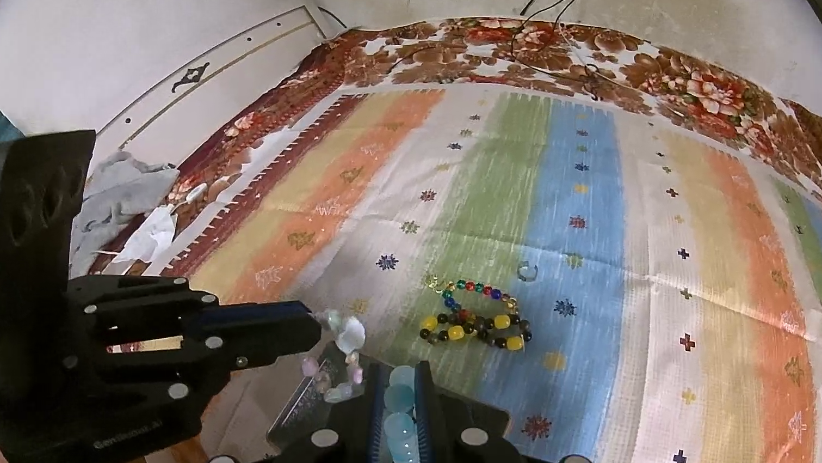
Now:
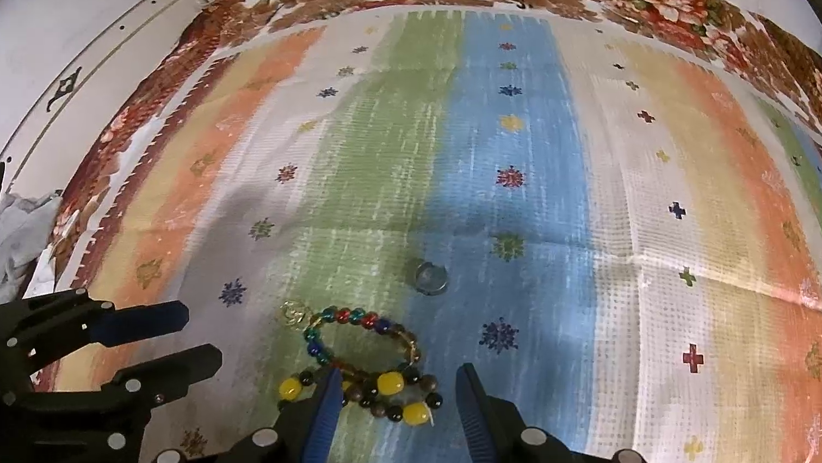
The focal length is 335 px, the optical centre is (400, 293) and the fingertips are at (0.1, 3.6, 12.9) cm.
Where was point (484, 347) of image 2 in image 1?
[556, 312]
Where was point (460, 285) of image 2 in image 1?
[543, 278]
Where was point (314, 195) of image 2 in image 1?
[449, 212]
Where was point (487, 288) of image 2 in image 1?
[559, 282]
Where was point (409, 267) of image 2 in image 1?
[514, 264]
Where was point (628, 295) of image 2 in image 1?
[643, 296]
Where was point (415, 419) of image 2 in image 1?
[514, 346]
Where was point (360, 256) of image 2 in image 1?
[483, 253]
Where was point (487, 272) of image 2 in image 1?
[560, 272]
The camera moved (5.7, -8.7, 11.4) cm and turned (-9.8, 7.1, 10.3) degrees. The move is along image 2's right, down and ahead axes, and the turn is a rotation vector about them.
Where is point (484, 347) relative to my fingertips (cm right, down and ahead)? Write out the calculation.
Same point in image 1: (556, 312)
Lens distortion: small
Without the rotation = (556, 312) rotated by (9.8, -7.1, -10.3) degrees = (505, 232)
Parallax in y = 232 − 347 = -115 px
Pixels from centre = 232 − 293 = -61 px
Depth = (focal length × move down − pixels from centre × move ahead) / parallax = (335 × (-8.7) − (-61) × 11.4) / (-115) = (-2914.5 − (-695.4)) / (-115) = -2219.1 / (-115) = 19.3 cm
Right of the camera ≈ 5.0 cm
Down from the camera ≈ 3.2 cm
From the fingertips = (right, down, depth) − fingertips = (5.0, 3.2, 19.3) − (0.1, 3.6, 12.9) = (4.9, -0.4, 6.4) cm
If I closed now, would that point be between the fingertips? no
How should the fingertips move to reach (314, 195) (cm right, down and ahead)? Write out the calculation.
Same point in image 1: (449, 212)
Lens distortion: too large to triangulate
Depth ≈ 25.5 cm
Right of the camera ≈ -6.9 cm
Down from the camera ≈ -7.9 cm
From the fingertips = (right, down, depth) − fingertips = (-6.9, -7.9, 25.5) − (0.1, 3.6, 12.9) = (-7.0, -11.5, 12.6) cm
If I closed now, would that point be between the fingertips? no
